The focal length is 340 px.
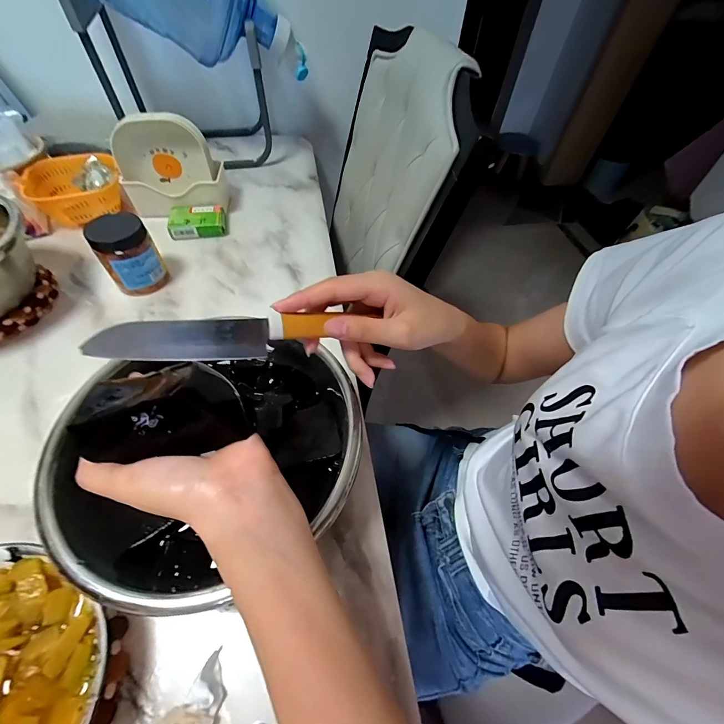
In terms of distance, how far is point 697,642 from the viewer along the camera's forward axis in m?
0.167

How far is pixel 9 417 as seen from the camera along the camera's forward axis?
386mm

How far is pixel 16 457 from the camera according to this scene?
362mm

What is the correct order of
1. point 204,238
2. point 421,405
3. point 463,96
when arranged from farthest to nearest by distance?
point 421,405
point 204,238
point 463,96

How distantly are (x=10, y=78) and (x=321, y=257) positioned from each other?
756 millimetres

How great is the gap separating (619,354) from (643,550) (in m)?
0.125

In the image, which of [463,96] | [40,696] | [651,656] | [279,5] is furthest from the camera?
[279,5]

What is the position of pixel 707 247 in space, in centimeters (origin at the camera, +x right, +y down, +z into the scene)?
(22.2, -7.4, 22.0)

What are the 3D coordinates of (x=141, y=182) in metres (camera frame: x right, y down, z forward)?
(-0.380, -0.310, 0.590)

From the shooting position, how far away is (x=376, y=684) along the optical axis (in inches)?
7.72

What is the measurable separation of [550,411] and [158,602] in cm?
30.9

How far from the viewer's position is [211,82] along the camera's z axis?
70.3 centimetres

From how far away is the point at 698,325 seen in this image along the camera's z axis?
0.207m

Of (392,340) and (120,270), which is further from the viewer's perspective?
(120,270)

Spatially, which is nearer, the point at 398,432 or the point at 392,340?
the point at 392,340

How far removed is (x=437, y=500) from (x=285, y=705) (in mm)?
343

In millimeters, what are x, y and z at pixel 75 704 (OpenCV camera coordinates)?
(-200, 239, 239)

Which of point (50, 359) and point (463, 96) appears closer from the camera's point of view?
point (463, 96)

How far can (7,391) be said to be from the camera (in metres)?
0.405

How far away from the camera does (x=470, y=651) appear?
0.453m

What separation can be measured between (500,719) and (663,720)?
46.9 cm

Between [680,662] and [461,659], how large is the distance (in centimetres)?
37.5

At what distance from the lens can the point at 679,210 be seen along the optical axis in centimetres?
141.7
